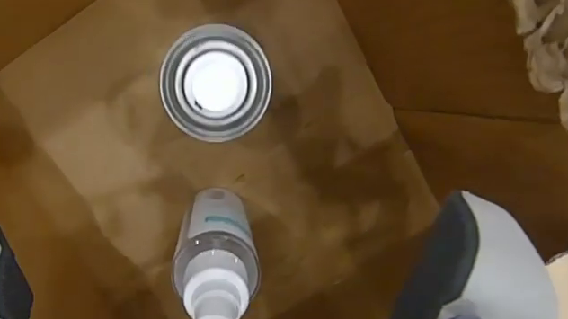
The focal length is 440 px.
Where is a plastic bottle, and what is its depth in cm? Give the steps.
Pixel: (217, 260)
Opposite edges: (173, 270), (259, 270)
Size in the image = 259 - 173 = 86 px
Real size ≈ 3.5 cm
Depth = focal length × real size / size in the image = 440 × 3.5 / 86 = 17.9 cm
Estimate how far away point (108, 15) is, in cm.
24.9
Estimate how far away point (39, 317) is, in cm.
21.0
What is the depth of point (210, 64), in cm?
15.5
